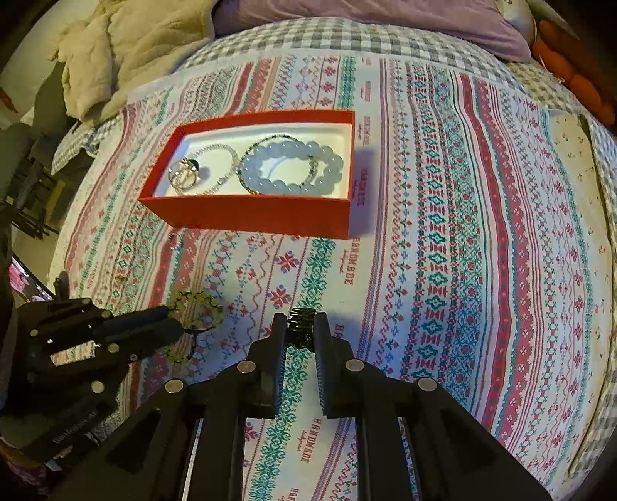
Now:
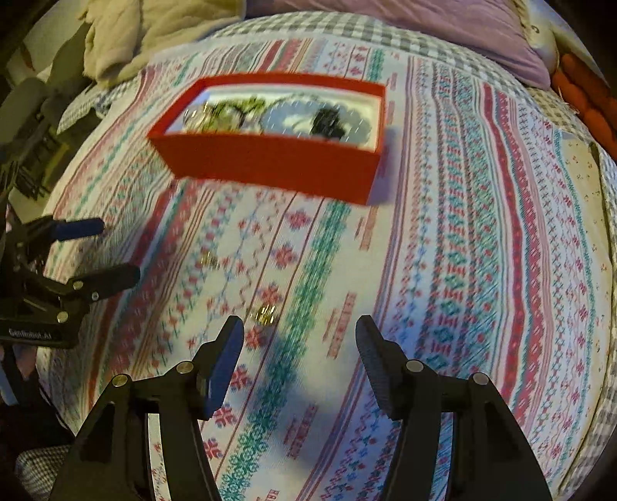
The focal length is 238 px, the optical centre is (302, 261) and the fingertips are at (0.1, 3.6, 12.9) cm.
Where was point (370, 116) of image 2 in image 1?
[342, 149]
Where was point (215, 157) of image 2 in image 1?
[205, 213]
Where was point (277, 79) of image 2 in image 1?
[251, 118]
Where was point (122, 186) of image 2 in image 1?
[126, 239]
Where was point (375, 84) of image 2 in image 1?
[344, 109]
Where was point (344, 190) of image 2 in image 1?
[326, 230]
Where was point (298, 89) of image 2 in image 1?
[272, 125]
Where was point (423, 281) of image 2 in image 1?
[405, 306]
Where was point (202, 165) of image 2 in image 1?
[195, 219]
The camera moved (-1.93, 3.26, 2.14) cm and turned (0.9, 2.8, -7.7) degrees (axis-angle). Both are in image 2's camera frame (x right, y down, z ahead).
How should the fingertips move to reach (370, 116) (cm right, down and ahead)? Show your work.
Same point in image 1: (342, 149)
Lens distortion: too large to triangulate
Estimated depth ≈ 16.6 cm
Right of the camera ≈ 5.7 cm
Down from the camera ≈ -12.1 cm
From the fingertips = (right, down, depth) − fingertips = (5.7, -12.1, 16.6) − (0.1, 3.6, 12.9) = (5.6, -15.7, 3.7) cm
Between the fingers? no
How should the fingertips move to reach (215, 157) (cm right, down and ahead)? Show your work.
Same point in image 1: (205, 213)
Lens distortion: too large to triangulate
Estimated depth ≈ 16.8 cm
Right of the camera ≈ -7.0 cm
Down from the camera ≈ -8.3 cm
From the fingertips = (right, down, depth) − fingertips = (-7.0, -8.3, 16.8) − (0.1, 3.6, 12.9) = (-7.1, -11.9, 3.9) cm
Between the fingers? no
